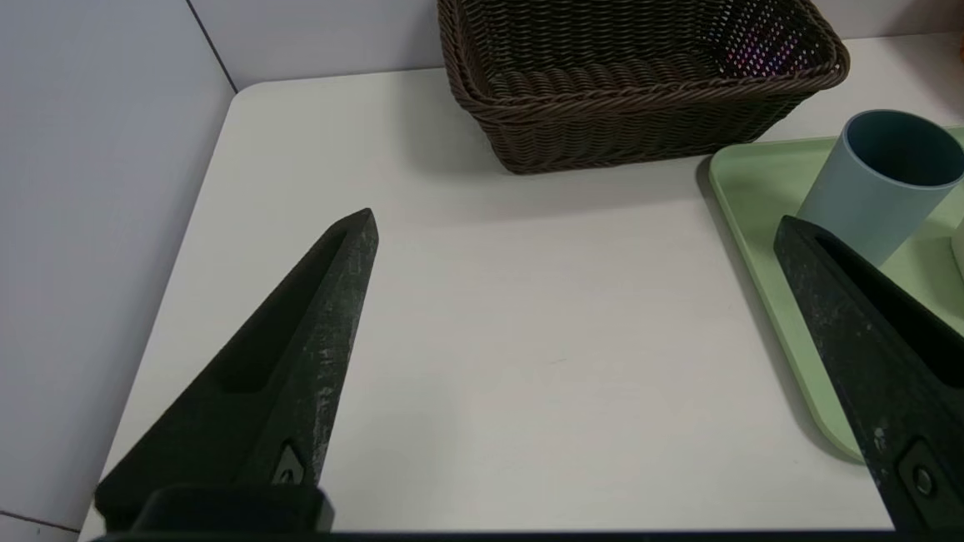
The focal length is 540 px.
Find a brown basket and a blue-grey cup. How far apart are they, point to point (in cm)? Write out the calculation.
Brown basket: pixel (635, 56), depth ≈ 53.6 cm
Blue-grey cup: pixel (897, 164), depth ≈ 36.1 cm
Gap across the image ≈ 19.8 cm
Depth gap = 53.6 - 36.1 = 17.5 cm
Distance = sqrt(gap across the image^2 + depth gap^2) = sqrt(19.8^2 + 17.5^2) = 26.4 cm
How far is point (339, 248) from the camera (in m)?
0.106
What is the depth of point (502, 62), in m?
0.517
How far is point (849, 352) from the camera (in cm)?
9.5
